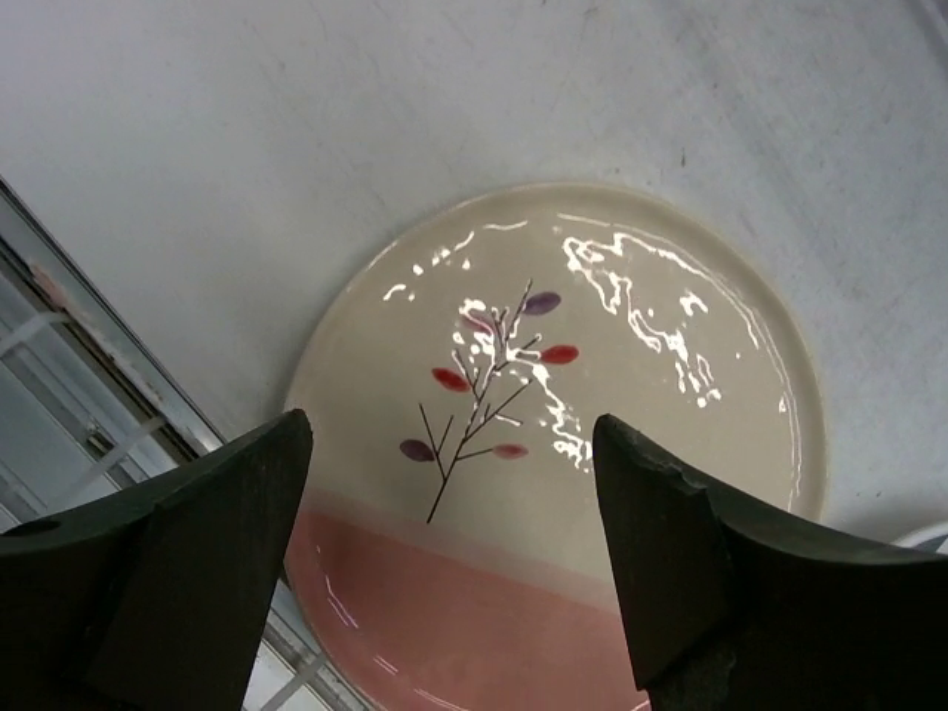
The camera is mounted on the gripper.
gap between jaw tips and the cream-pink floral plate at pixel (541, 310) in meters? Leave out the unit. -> 0.083
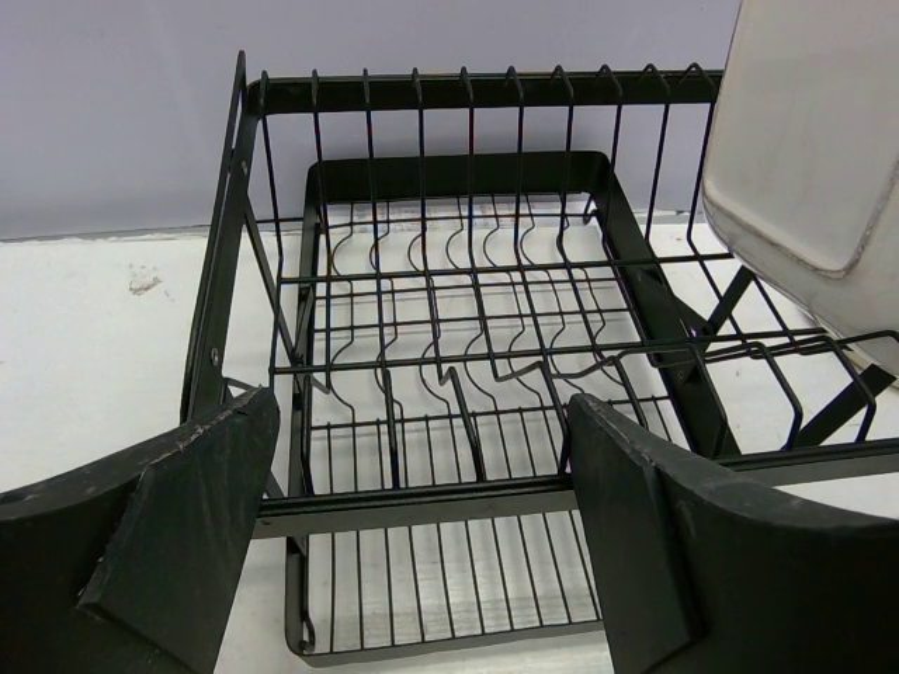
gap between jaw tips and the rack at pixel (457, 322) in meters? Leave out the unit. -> 0.318
